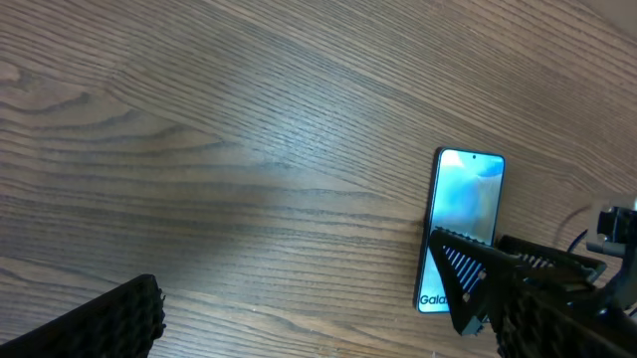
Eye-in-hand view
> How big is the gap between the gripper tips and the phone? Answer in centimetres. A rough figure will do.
around 25 centimetres
